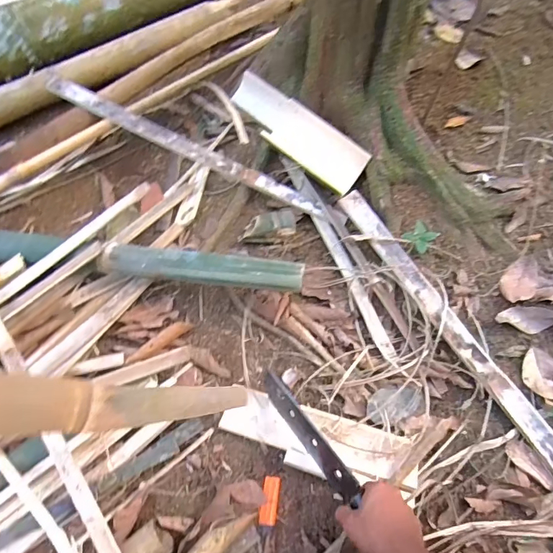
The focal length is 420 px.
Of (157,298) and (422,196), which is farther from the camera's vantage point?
(422,196)

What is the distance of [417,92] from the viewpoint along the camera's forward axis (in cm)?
106.1

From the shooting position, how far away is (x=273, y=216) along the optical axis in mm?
803

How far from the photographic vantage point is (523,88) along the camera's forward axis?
1078mm

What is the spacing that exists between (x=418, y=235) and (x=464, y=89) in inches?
21.17

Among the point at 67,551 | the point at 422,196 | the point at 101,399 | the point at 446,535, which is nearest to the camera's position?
the point at 101,399

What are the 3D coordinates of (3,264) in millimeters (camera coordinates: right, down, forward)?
(-469, -20, 730)

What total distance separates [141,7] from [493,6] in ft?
3.34

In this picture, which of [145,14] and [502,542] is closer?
[502,542]

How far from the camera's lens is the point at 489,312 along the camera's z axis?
2.636ft

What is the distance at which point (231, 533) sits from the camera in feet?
1.94

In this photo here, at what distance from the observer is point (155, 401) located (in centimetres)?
34.9

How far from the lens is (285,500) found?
2.101 feet

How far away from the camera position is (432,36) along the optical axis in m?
1.19

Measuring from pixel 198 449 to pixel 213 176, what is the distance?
534 millimetres

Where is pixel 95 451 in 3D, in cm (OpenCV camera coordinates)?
(-27.5, 26.5, 64.4)

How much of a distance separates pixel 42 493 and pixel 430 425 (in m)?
0.59

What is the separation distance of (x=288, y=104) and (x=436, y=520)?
0.78 m

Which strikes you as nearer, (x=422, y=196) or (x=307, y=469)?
(x=307, y=469)

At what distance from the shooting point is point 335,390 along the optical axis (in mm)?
691

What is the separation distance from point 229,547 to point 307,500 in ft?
0.43

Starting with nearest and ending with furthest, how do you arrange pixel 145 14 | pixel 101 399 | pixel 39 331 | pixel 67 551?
pixel 101 399, pixel 67 551, pixel 39 331, pixel 145 14

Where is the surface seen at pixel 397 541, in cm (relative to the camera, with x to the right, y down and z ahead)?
(13.9, 30.5, 48.9)
